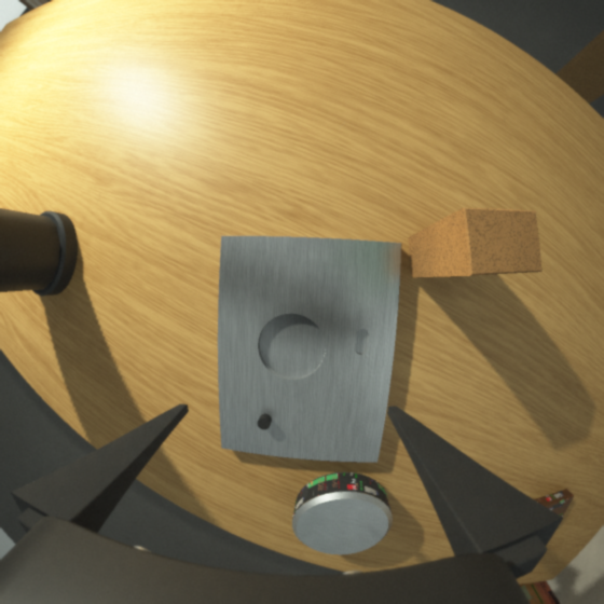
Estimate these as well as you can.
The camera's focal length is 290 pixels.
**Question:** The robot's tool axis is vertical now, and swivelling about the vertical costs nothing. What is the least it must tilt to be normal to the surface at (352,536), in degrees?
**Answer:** 0

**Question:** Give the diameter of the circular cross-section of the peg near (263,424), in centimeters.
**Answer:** 1

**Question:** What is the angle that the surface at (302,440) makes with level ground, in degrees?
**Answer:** 0

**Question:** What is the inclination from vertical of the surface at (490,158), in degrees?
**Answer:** 90

